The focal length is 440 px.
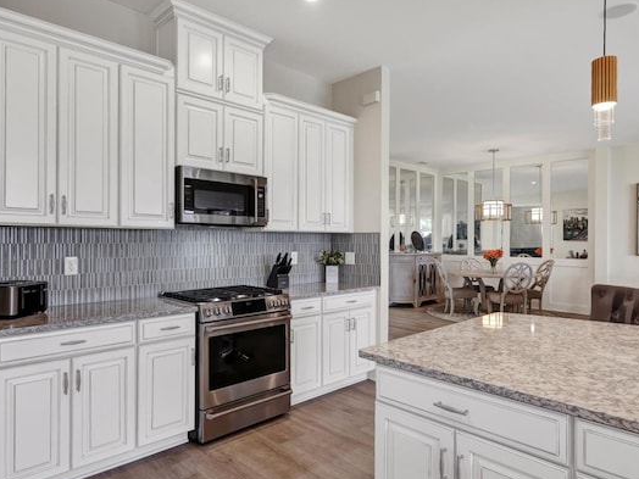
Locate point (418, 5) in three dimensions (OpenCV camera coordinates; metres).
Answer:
(0.66, -1.57, 2.95)

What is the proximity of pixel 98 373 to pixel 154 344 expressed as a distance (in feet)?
1.06

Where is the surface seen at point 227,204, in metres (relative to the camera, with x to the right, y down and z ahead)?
(-0.66, -0.25, 3.11)

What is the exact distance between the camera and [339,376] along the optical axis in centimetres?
363

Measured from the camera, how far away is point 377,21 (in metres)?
3.16

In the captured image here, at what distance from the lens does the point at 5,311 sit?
2.16 metres

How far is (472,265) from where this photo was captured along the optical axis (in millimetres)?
8467

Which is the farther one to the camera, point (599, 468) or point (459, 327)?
point (459, 327)

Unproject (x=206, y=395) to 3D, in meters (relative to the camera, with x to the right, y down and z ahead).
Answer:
(-0.70, 0.97, 2.68)

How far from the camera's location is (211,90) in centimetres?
304

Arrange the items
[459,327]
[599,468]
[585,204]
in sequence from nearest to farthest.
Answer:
[599,468]
[459,327]
[585,204]

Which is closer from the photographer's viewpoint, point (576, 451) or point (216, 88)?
point (576, 451)

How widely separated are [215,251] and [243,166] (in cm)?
73

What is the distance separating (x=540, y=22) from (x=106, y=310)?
3503 mm

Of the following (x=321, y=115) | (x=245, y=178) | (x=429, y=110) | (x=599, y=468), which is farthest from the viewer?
(x=429, y=110)

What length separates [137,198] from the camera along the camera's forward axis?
2.69 metres

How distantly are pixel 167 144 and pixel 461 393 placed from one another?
2.33 m

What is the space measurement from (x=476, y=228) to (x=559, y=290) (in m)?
1.96

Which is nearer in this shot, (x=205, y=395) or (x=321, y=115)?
(x=205, y=395)

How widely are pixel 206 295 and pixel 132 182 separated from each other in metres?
0.87

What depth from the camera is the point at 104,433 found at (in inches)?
90.9

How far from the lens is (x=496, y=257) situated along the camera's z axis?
726cm

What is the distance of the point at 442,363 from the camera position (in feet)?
4.76
